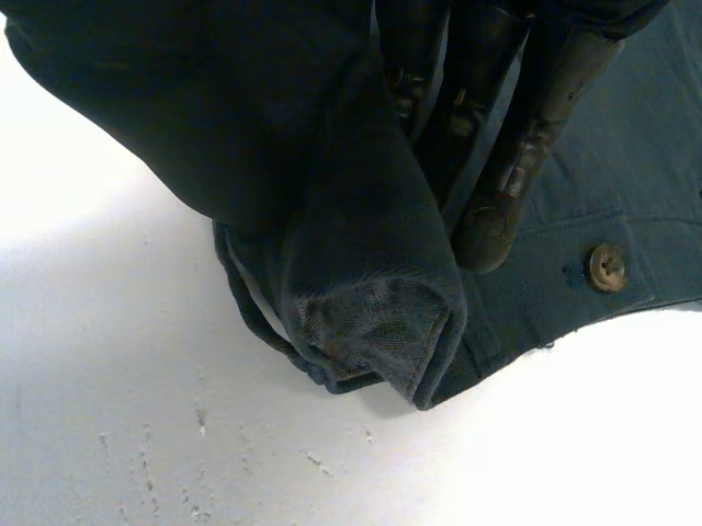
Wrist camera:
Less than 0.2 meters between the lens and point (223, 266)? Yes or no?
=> Yes.
